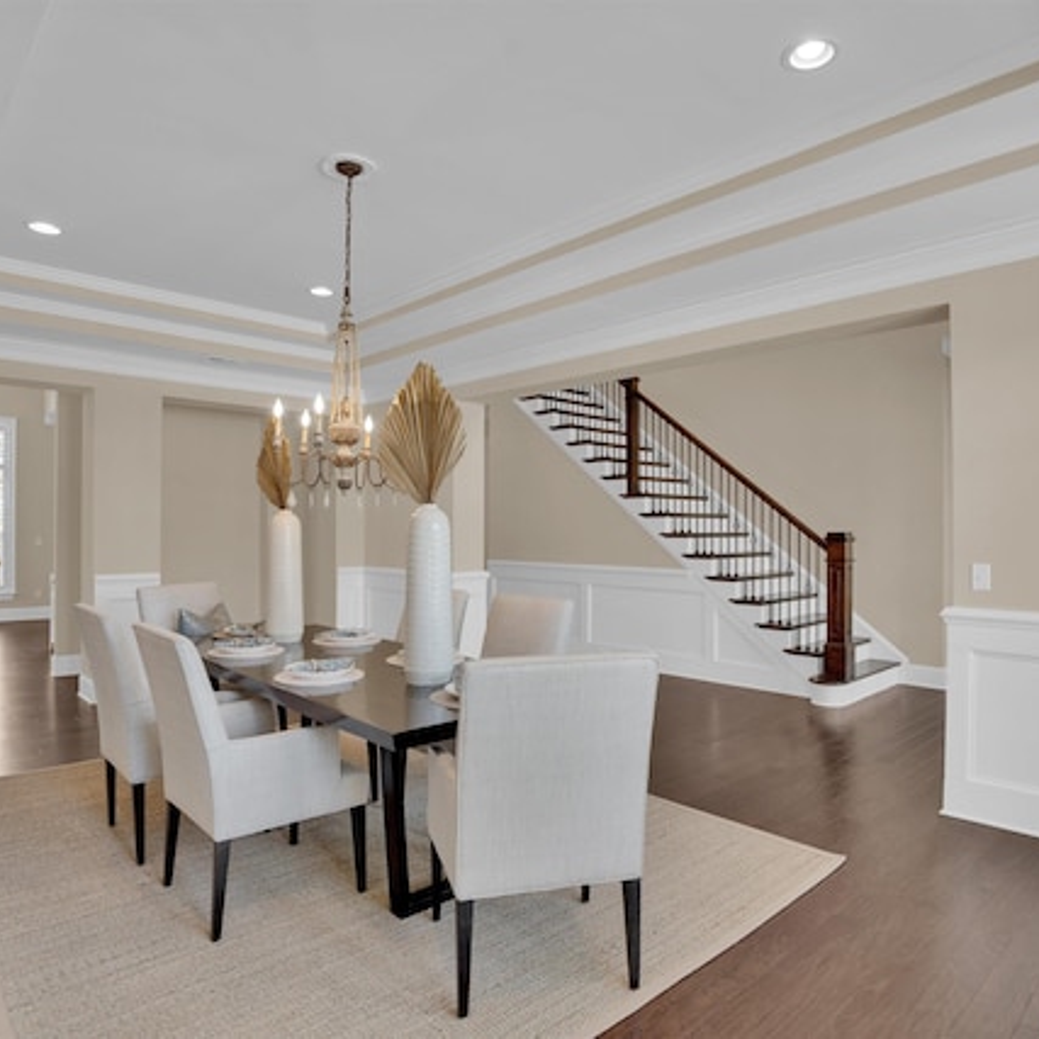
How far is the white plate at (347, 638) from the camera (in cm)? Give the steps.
Opposite edges: (313, 638), (380, 641)
Actual span: about 31.2 cm
Span in pixels = sqrt((380 - 313)^2 + (641 - 638)^2) = 67 px
Focal length: about 780 px
Depth = focal length * actual span / span in pixels = 780 * 31.2 / 67 = 363.2 cm
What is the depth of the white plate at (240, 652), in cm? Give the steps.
Opposite edges: (207, 653), (282, 654)
Actual span: about 31.0 cm
Span in pixels = sqrt((282 - 207)^2 + (654 - 653)^2) = 75 px
Depth = focal length * actual span / span in pixels = 780 * 31.0 / 75 = 322.4 cm
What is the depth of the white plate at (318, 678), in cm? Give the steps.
Opposite edges: (273, 676), (364, 676)
Actual span: about 32.3 cm
Span in pixels = 364 - 273 = 91 px
Depth = focal length * actual span / span in pixels = 780 * 32.3 / 91 = 276.9 cm
